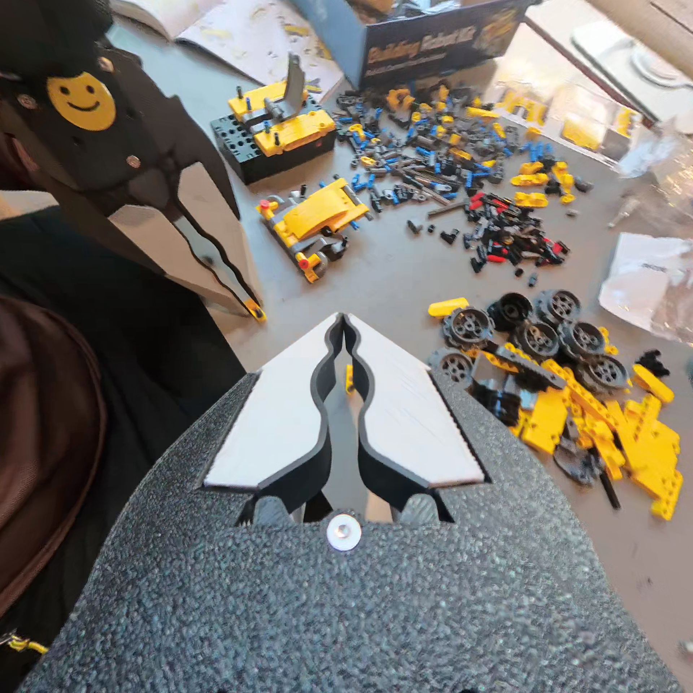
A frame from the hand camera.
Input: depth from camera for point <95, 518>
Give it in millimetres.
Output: 255 millimetres
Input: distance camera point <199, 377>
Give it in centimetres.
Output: 39.1 centimetres
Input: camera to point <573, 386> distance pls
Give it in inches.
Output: 9.3 inches
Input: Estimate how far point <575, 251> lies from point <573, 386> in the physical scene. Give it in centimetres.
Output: 15.4 centimetres
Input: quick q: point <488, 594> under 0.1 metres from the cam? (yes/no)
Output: yes
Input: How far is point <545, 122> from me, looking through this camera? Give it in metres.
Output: 0.358 metres
